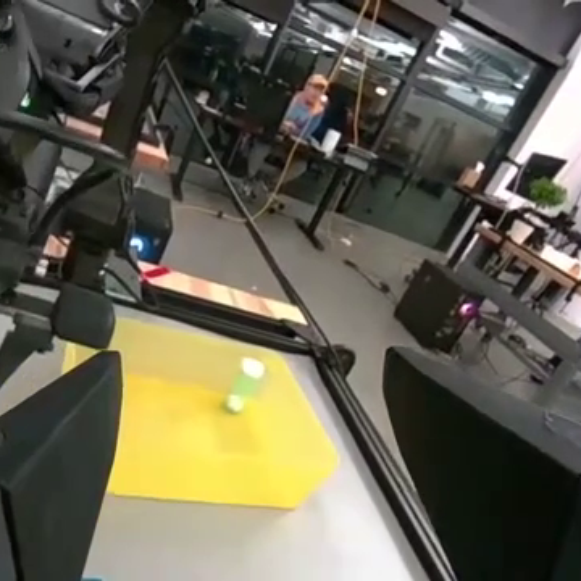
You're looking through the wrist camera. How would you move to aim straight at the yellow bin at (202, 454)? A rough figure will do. Left 1 inch, then down 9 inches.
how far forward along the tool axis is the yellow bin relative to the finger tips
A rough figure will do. 10 inches.
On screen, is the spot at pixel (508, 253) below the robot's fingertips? No.
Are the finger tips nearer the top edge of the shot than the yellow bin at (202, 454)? Yes.
